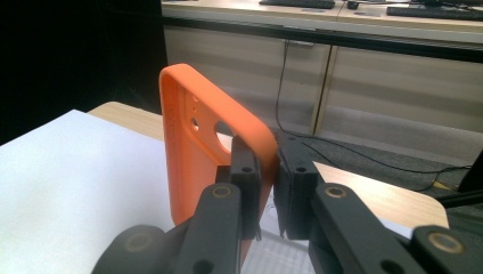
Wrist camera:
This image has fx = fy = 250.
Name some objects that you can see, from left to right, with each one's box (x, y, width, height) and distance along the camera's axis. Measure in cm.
white paper sheet: [0, 111, 173, 163], 41.4 cm
white paper sheet: [242, 193, 170, 81], 31.5 cm
black keyboard: [386, 7, 97, 15], 114.1 cm

